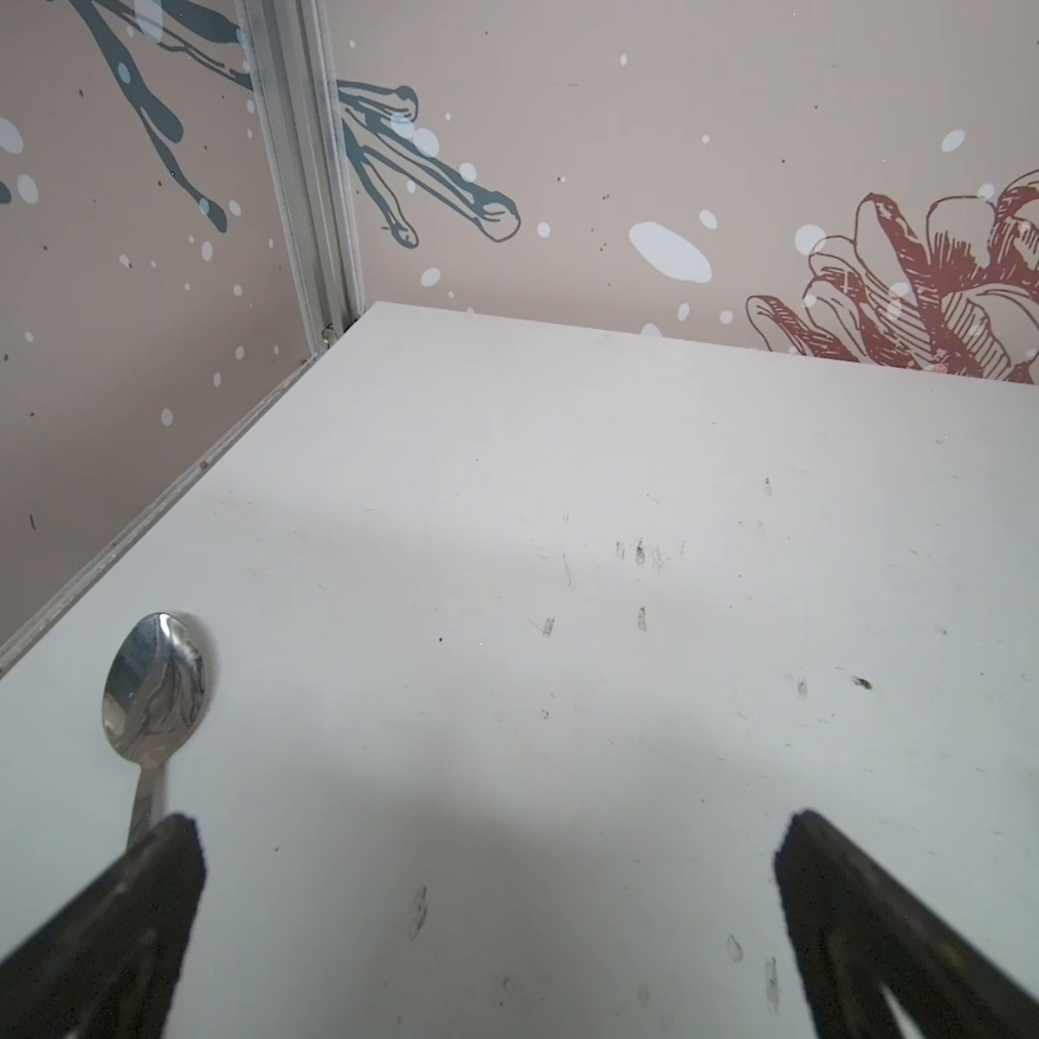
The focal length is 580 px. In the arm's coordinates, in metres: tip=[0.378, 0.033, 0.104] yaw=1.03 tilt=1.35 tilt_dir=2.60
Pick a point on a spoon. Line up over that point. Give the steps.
Spoon: at (153, 687)
Spot straight below the gripper: (487, 1005)
Gap right in the image: about -0.117 m
Gap up in the image: about 0.079 m
Image right, in the arm's axes = (cos(yaw), sin(yaw)) = (cos(1.03), sin(1.03)) = (0.515, 0.857)
Image up, in the arm's axes = (-sin(yaw), cos(yaw)) = (-0.857, 0.515)
Move = gap right * image right + gap up * image up = -0.117 * (0.515, 0.857) + 0.079 * (-0.857, 0.515) = (-0.128, -0.060) m
Goal = tip + move = (0.378, 0.033) + (-0.128, -0.060) = (0.250, -0.027) m
Distance to move = sqrt((-0.128)^2 + (-0.060)^2) = 0.141 m
Lined up before moving (within 0.02 m)? 0.141 >= 0.02, so no
